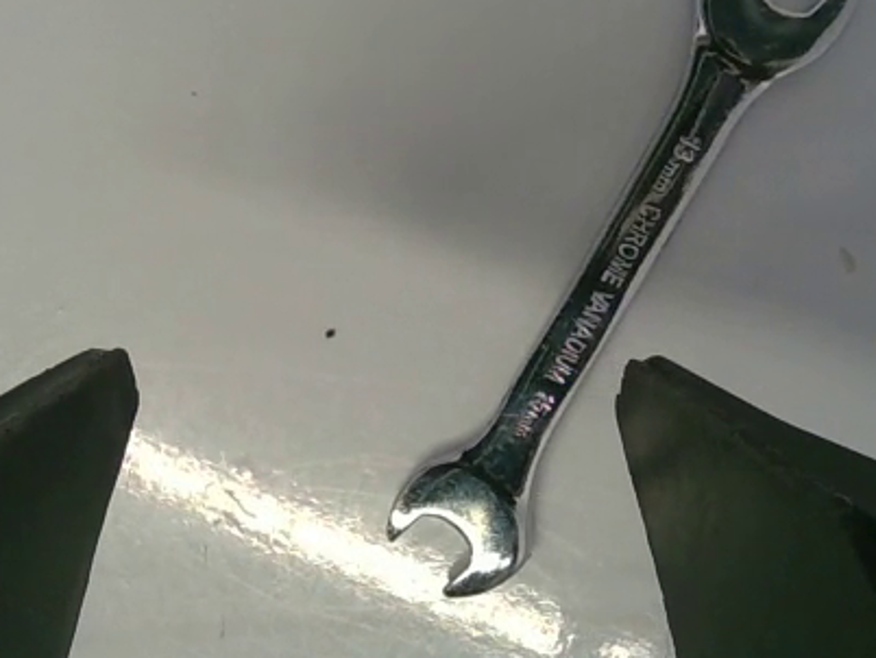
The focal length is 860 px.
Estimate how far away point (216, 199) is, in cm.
20.1
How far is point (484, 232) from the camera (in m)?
0.19
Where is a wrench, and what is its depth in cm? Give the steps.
Pixel: (626, 253)
Opposite edges: (453, 529), (768, 3)
Span in the image = √((768 - 453)² + (529 - 3)²) = 613 px
Actual span ≈ 13.0 cm
Distance = focal length × actual span / span in the image = 860 × 13.0 / 613 = 18.2 cm
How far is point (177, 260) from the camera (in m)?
0.21
